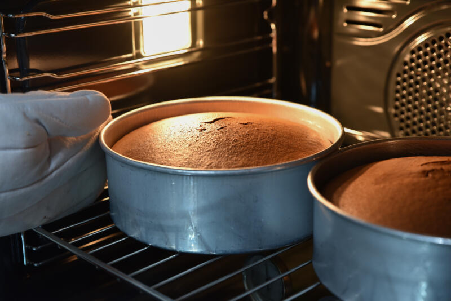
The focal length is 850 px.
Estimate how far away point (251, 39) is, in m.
0.996
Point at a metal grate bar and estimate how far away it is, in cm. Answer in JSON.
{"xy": [134, 61], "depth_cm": 87.6}
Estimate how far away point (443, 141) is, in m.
0.771
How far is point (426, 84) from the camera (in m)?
0.898
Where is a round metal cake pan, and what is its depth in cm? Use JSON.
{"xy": [215, 191], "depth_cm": 70.7}
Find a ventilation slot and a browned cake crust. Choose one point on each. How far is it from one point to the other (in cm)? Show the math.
Ventilation slot: pixel (370, 11), depth: about 91.9 cm
Browned cake crust: pixel (220, 141), depth: about 77.3 cm
Difference in the image plane: about 21.4 cm
Depth difference = 91.9 - 77.3 = 14.6 cm
Straight-line distance = sqrt(difference in the image plane^2 + depth difference^2) = sqrt(21.4^2 + 14.6^2) = 25.9 cm
